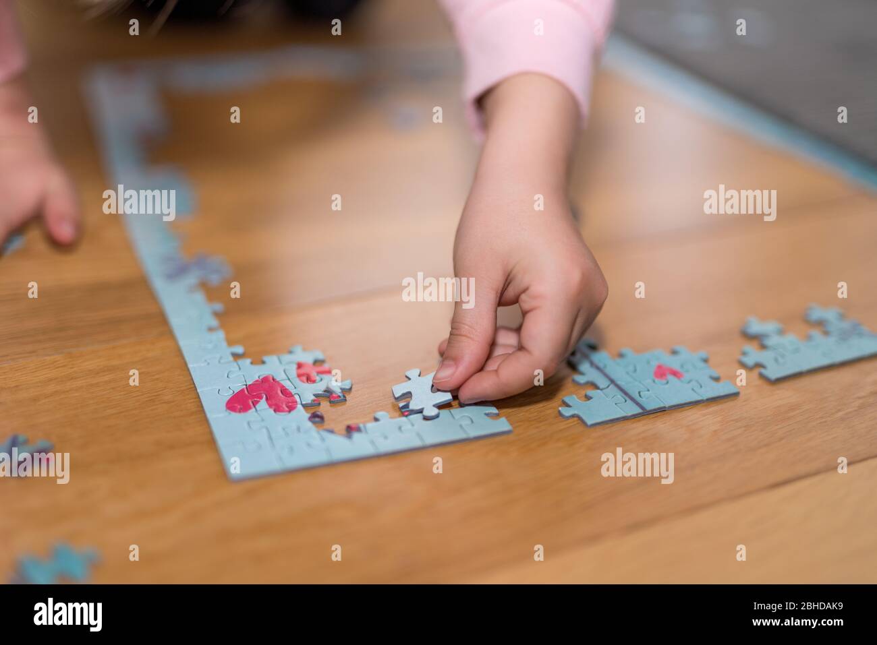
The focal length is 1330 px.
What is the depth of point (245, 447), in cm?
62.2
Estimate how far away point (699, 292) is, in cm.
78.0
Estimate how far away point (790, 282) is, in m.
0.79
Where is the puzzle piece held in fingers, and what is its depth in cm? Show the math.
Location: (421, 394)
Edge pixels: (397, 384), (443, 405)
Apparent size = sqrt((443 - 397)^2 + (405 - 384)^2) = 51 px
Physical size: about 2.5 cm
Distance = focal length * physical size / apparent size = 1330 * 2.5 / 51 = 65.2 cm
